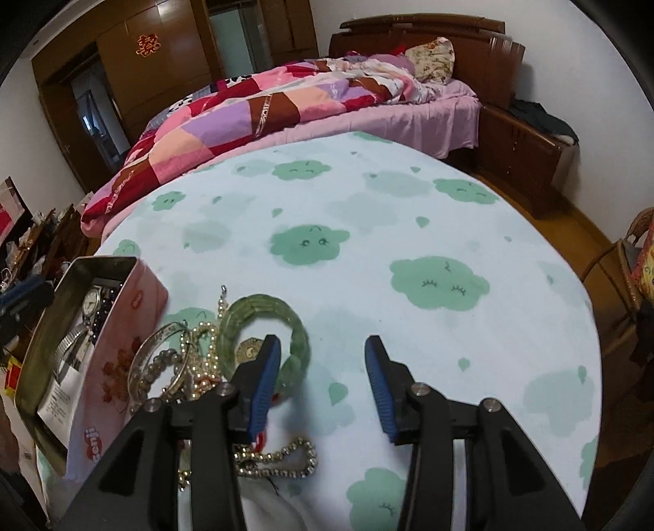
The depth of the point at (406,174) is 9.3 inches.
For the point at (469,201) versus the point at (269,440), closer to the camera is the point at (269,440).
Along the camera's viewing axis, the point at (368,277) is 6.8 inches out.
